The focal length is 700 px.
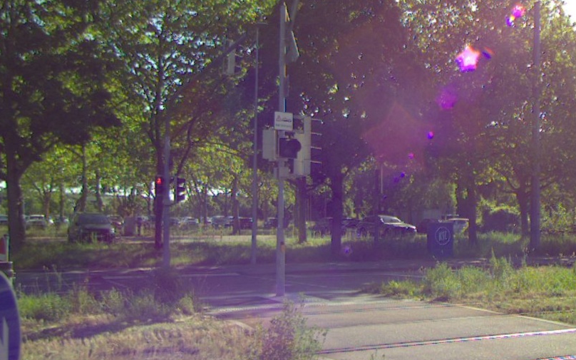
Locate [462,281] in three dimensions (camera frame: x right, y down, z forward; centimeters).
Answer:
(352, 197, 1379)

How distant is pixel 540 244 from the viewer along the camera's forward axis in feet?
108

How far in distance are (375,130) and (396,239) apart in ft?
35.6

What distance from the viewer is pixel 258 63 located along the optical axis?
2955cm

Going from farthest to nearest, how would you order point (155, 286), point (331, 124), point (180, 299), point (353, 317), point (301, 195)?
1. point (301, 195)
2. point (331, 124)
3. point (155, 286)
4. point (180, 299)
5. point (353, 317)

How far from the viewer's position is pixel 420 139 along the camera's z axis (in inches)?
1155

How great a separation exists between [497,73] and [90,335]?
27.1 metres

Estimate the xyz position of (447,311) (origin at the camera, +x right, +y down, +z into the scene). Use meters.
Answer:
(2.51, 1.97, 10.73)

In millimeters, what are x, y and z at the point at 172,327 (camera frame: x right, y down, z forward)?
(-1421, 1781, 8972)

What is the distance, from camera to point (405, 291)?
1321 centimetres

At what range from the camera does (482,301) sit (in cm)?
1154

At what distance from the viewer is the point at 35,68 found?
75.7 feet

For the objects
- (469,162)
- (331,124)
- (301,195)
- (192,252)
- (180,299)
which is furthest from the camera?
(301,195)

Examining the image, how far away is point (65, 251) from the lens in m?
27.8

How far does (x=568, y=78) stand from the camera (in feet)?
119

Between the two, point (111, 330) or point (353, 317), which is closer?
point (111, 330)

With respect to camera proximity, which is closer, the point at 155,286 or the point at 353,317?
the point at 353,317

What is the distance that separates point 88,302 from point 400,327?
529cm

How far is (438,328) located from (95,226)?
102 ft

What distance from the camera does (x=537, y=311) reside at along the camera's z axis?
1030 cm

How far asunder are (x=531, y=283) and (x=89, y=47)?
1708cm

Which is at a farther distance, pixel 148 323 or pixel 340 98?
pixel 340 98

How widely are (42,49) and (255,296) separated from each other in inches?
604
